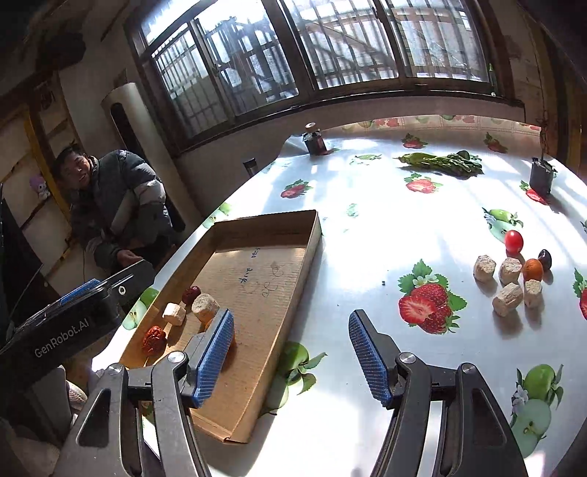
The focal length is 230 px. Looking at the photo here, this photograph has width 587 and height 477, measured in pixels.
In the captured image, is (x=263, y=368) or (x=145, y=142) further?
(x=145, y=142)

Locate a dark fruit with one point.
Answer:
(544, 259)

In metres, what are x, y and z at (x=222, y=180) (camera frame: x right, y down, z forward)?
(-0.539, -0.585, 1.691)

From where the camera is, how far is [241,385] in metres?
0.18

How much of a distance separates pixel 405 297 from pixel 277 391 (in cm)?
14.9

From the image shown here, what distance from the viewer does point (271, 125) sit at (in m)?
1.24

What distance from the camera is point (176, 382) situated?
6.2cm

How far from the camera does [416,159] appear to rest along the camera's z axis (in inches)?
14.69

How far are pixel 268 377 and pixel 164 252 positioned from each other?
1058 mm

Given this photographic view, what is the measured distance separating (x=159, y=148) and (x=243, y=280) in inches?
70.59

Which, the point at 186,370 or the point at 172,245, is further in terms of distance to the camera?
the point at 172,245

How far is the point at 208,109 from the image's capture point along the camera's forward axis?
1437 millimetres

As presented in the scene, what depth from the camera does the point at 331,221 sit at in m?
0.33

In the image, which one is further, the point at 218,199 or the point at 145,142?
the point at 218,199

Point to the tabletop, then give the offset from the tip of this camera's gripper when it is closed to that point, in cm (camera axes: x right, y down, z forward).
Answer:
(367, 227), offset (10.4, -7.1, 16.6)

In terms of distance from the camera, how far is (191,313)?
27.4 cm

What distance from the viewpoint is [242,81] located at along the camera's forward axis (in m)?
1.21

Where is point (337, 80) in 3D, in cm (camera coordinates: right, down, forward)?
(28.2, -102.4, 102.7)

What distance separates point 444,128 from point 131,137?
1.88m

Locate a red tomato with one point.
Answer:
(513,241)
